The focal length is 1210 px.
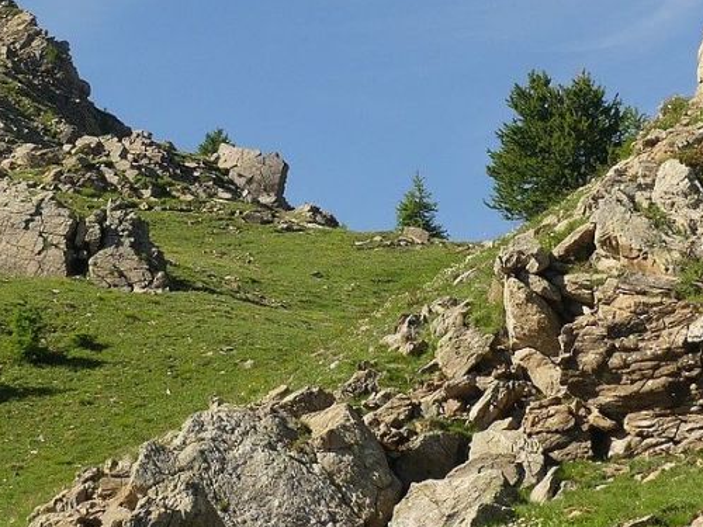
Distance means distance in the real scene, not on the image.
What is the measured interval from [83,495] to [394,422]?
9208 millimetres

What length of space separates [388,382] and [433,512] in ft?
23.9

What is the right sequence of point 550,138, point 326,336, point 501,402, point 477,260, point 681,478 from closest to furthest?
point 681,478, point 501,402, point 477,260, point 326,336, point 550,138

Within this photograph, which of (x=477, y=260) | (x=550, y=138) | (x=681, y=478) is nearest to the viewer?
(x=681, y=478)

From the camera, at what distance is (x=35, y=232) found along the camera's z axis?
2931 inches

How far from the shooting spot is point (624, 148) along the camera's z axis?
162 feet

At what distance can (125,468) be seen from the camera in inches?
1409

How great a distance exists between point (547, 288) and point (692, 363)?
15.2 feet

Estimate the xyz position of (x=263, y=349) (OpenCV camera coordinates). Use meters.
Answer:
(-4.39, 4.22, 59.90)

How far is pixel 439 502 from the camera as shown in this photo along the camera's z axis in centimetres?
2910

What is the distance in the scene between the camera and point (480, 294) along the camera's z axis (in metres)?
37.7

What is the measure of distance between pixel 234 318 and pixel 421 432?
3514cm

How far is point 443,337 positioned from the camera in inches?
1405

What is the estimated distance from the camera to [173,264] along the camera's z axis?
7925cm

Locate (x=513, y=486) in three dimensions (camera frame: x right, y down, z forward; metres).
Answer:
(3.77, 5.24, 29.31)

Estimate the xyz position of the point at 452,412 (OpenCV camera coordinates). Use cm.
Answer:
(266, 399, 3322)

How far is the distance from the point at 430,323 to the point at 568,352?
7315mm

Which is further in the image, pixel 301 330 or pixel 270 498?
pixel 301 330

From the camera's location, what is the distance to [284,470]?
3070cm

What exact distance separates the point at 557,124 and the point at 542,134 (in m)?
1.08

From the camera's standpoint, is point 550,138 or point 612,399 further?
point 550,138

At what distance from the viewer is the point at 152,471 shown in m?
31.4

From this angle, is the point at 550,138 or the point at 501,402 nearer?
the point at 501,402
